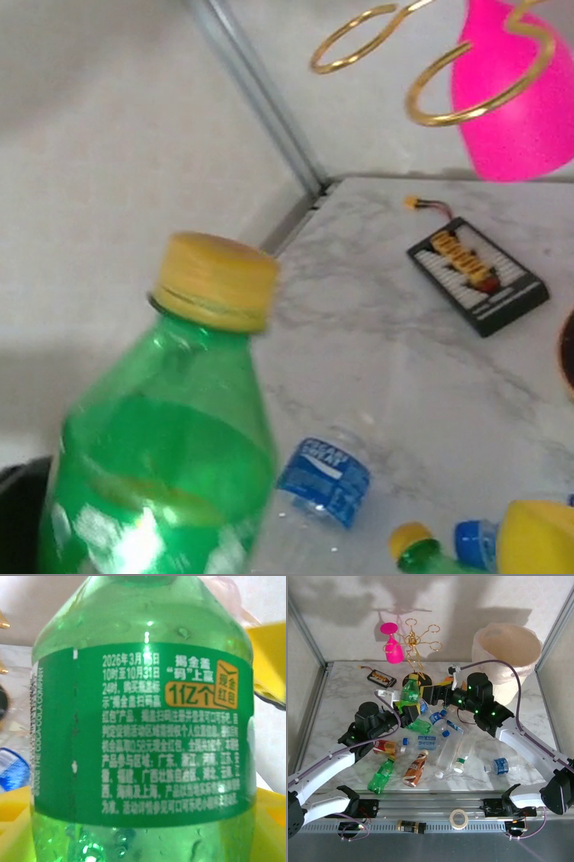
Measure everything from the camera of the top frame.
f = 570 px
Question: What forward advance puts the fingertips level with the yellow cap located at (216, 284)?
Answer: Roughly 0.059 meters ahead of the tips.

